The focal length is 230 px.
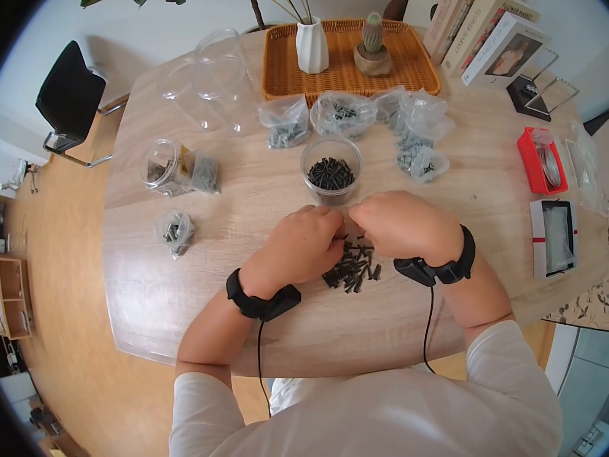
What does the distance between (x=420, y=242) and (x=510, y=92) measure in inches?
22.10

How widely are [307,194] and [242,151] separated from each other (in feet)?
0.492

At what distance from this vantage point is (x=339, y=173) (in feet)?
1.209

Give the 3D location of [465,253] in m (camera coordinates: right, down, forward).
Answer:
(0.182, 0.029, 0.218)

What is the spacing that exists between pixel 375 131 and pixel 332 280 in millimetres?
274

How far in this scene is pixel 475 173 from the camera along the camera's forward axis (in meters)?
0.358

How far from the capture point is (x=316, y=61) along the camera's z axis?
14.06 inches

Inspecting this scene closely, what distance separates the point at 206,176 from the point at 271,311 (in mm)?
257

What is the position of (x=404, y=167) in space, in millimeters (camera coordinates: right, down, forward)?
(171, -105, 367)

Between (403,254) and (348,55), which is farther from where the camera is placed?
(348,55)

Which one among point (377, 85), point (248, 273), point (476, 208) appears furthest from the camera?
point (377, 85)

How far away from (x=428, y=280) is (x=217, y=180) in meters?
0.387

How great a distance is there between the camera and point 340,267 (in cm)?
37.0

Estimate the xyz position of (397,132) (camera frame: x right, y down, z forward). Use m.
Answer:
(0.166, -0.174, 0.374)

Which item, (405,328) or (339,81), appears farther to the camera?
(339,81)

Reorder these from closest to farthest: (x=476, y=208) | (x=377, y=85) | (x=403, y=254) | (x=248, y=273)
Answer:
(x=403, y=254) → (x=248, y=273) → (x=476, y=208) → (x=377, y=85)

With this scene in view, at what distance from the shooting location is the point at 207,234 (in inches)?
15.75

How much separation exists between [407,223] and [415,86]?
0.345m

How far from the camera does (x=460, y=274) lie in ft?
0.720

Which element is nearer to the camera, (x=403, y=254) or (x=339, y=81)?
(x=403, y=254)

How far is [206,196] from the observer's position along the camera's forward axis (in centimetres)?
40.8

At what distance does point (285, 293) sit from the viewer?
0.316m

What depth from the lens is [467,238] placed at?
0.225m
